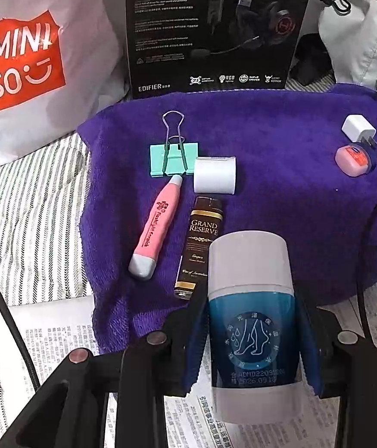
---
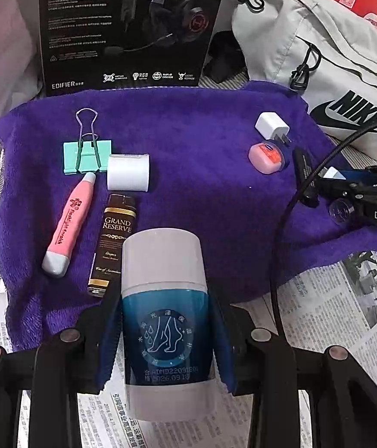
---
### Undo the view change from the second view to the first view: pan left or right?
right

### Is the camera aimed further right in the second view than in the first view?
yes

